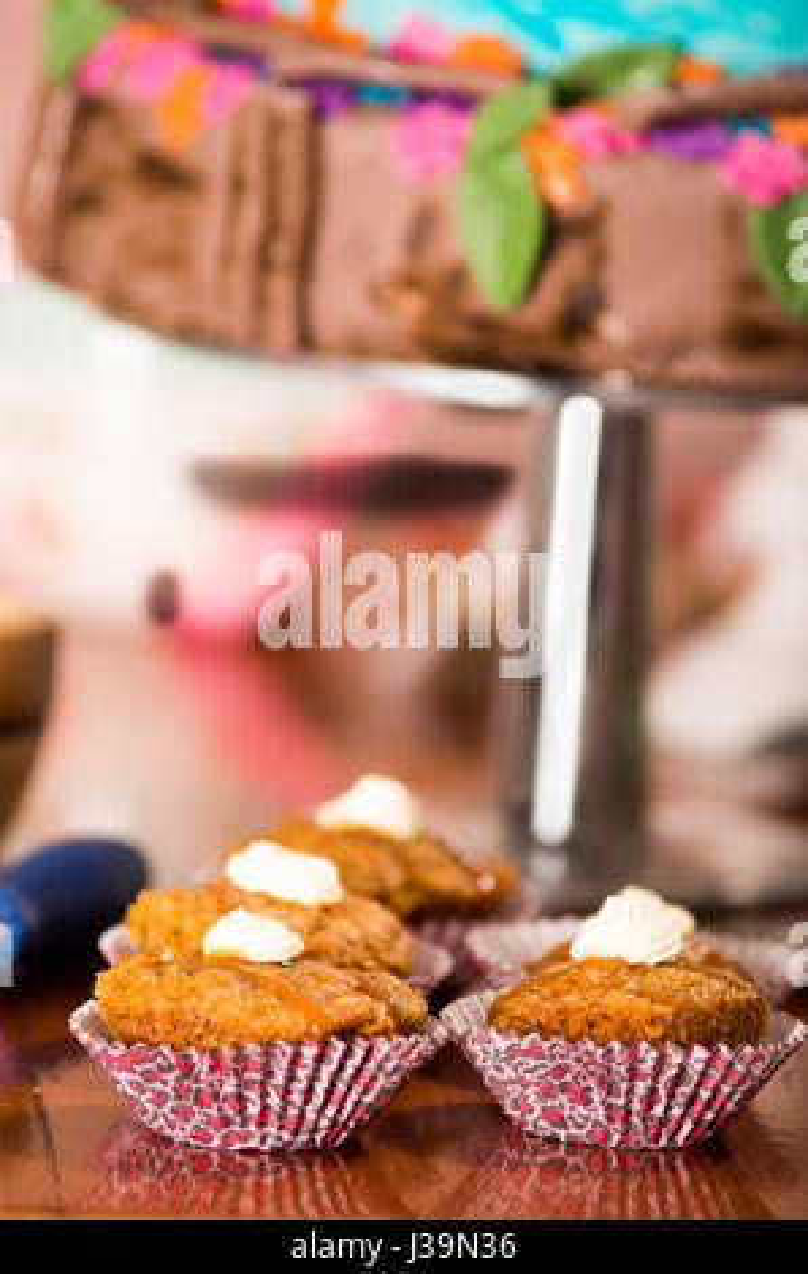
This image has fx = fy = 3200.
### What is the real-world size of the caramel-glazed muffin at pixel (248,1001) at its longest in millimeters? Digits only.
63

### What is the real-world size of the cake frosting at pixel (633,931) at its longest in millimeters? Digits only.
25

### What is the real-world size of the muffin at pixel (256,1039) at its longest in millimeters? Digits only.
70

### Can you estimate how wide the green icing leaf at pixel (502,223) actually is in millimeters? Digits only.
19

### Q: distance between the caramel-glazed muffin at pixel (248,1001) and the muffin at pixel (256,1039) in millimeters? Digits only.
8

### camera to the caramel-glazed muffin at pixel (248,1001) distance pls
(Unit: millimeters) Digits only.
616

